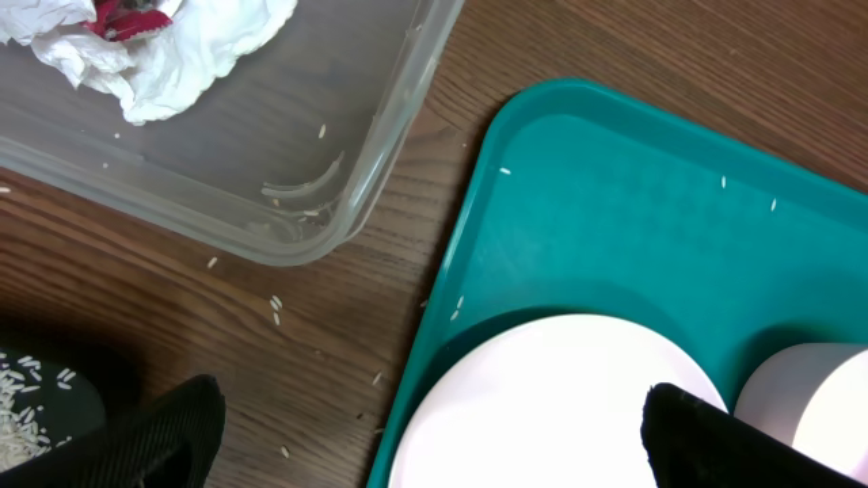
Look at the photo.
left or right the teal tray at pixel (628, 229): right
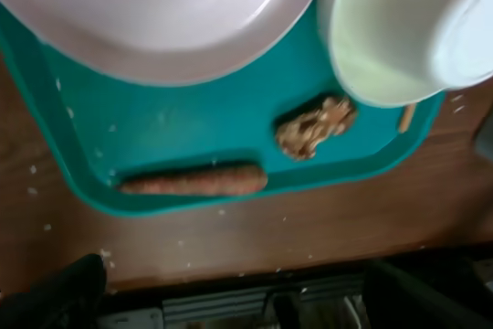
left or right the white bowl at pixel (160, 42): left
